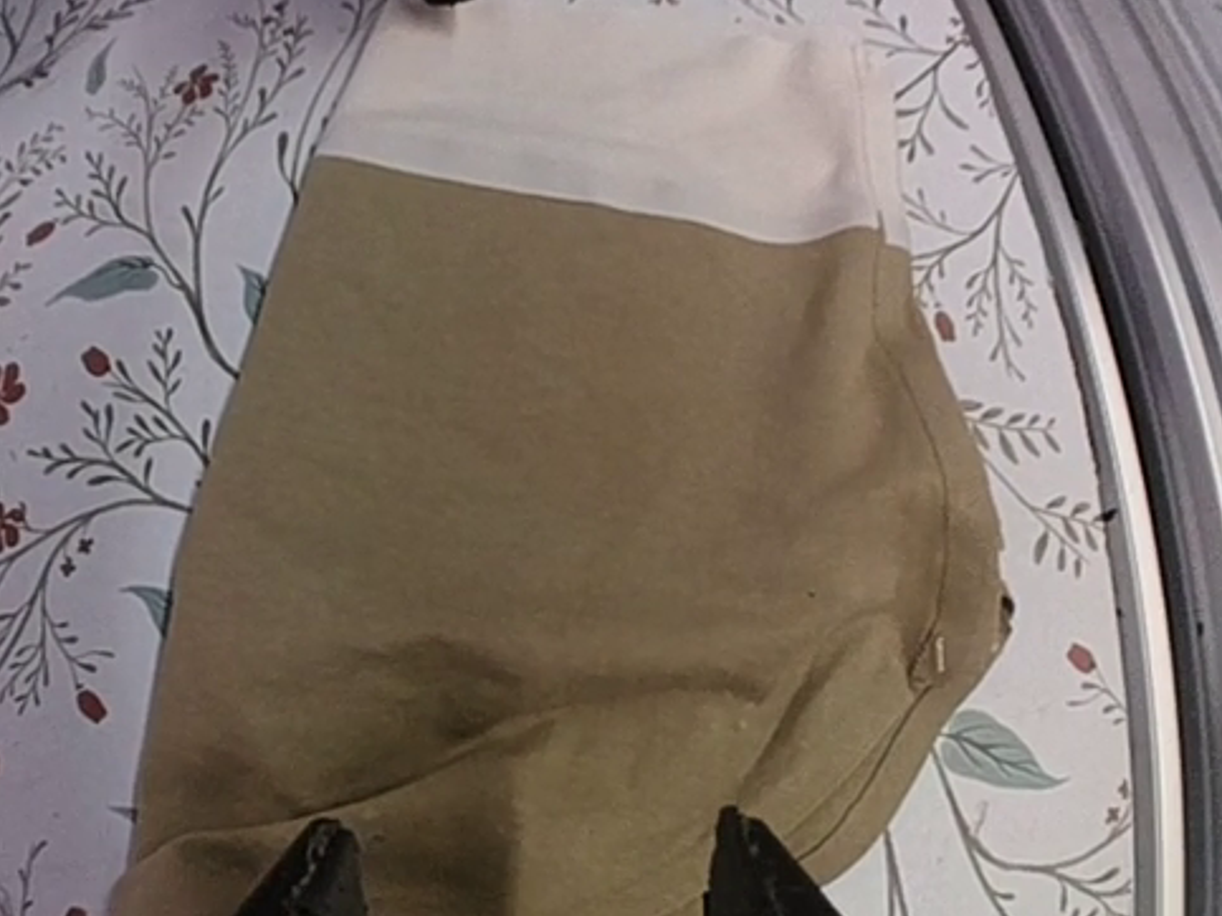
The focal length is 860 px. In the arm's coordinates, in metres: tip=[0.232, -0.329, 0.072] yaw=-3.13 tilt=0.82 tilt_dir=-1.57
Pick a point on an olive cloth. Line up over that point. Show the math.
Olive cloth: pixel (588, 542)
Spot straight below the gripper: (535, 820)
Offset right in the picture ≈ 0.011 m
Offset up in the picture ≈ 0.055 m
Picture right, in the arm's axes = (cos(yaw), sin(yaw)) = (cos(-3.13), sin(-3.13)) = (-1.000, -0.012)
Picture up, in the arm's axes = (-sin(yaw), cos(yaw)) = (0.012, -1.000)
Move = offset right × picture right + offset up × picture up = 0.011 × (-1.000, -0.012) + 0.055 × (0.012, -1.000) = (-0.010, -0.055) m
New position = tip + move = (0.232, -0.329) + (-0.010, -0.055) = (0.222, -0.384) m
Distance to move = √((-0.010)² + (-0.055)²) = 0.056 m
Lined up already (within 0.02 m)? 0.056 ≥ 0.02, so no
